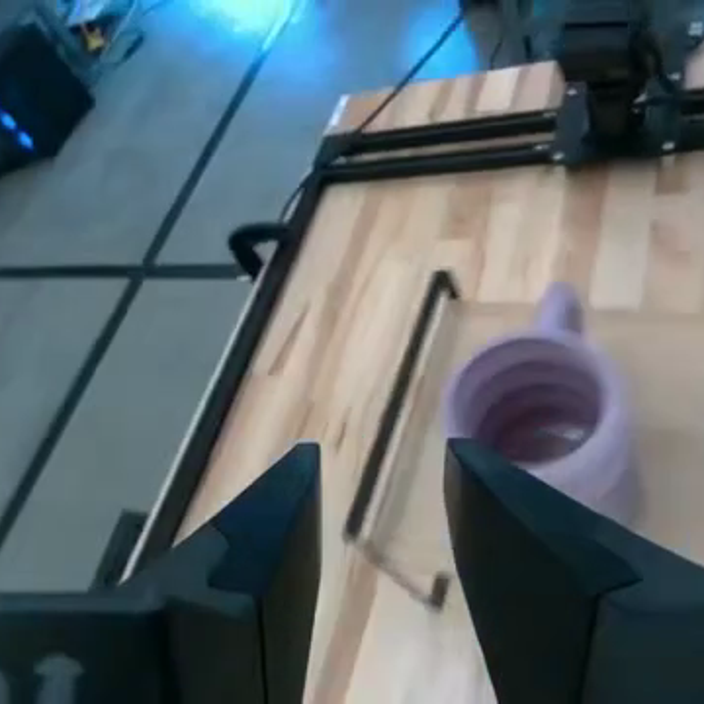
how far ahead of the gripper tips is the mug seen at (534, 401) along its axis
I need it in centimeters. 24.5 cm
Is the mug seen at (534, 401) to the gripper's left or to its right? right
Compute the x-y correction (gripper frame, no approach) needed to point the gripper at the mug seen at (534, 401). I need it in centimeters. 11.4 cm to the right / 9.6 cm down
